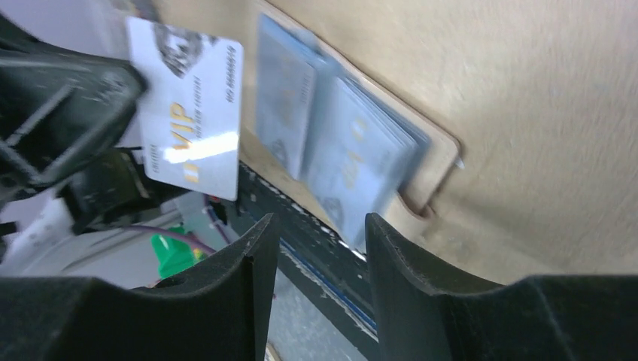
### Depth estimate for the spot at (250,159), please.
0.319 metres.

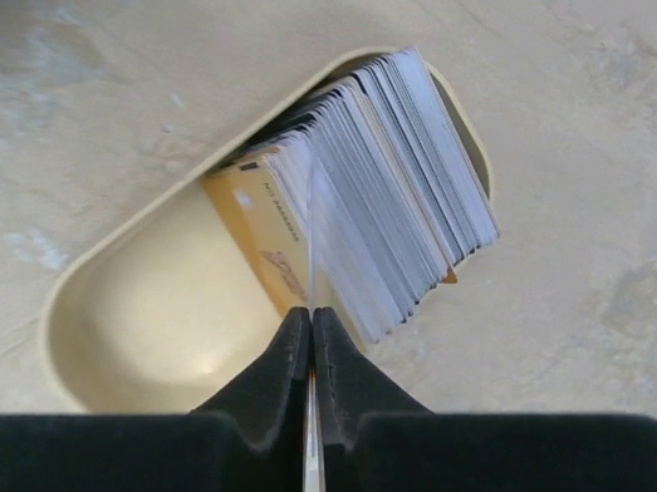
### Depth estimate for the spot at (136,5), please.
0.218 metres.

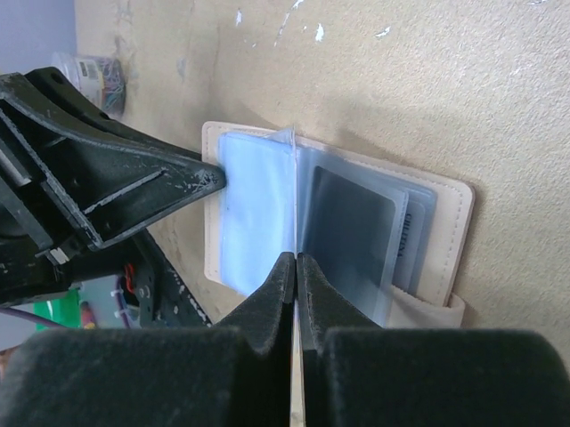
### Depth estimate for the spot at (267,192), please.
0.206 metres.

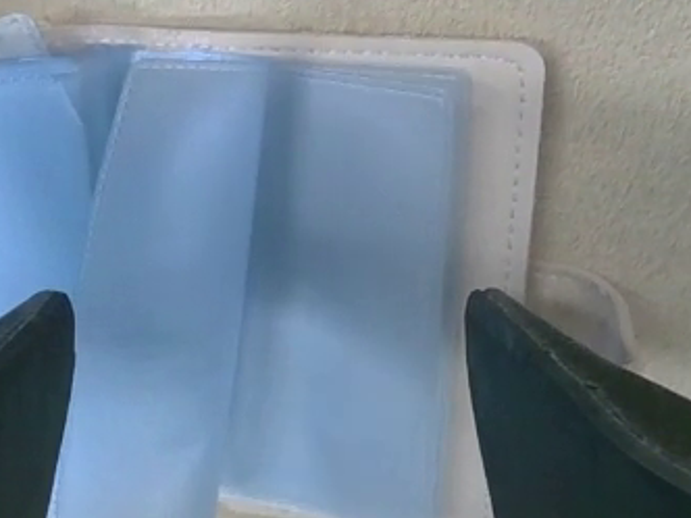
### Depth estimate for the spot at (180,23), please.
0.164 metres.

